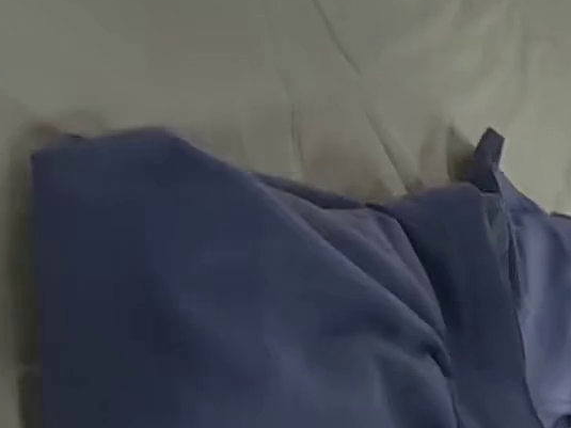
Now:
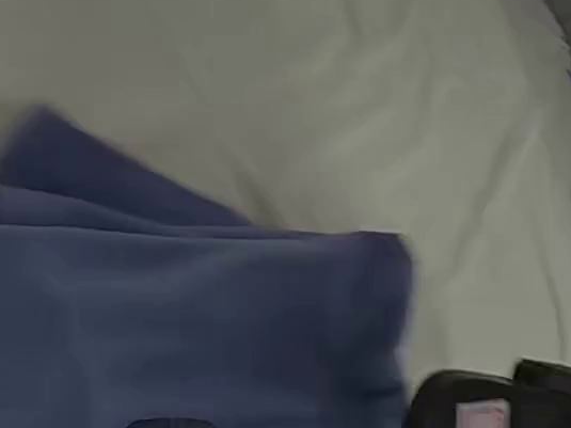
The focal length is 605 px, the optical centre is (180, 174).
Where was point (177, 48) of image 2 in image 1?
[325, 3]
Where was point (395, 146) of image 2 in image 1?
[503, 112]
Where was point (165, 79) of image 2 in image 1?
[318, 35]
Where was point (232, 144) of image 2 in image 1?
[377, 104]
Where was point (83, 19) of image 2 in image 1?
out of view
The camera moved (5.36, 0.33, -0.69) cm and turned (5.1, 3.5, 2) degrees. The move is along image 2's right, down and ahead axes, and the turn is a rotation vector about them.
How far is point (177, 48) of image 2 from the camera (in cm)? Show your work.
Same point in image 1: (325, 3)
Lens distortion: too large to triangulate
Depth: about 30.7 cm
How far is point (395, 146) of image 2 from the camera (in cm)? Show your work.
Same point in image 1: (503, 112)
Lens distortion: too large to triangulate
Depth: about 43.0 cm
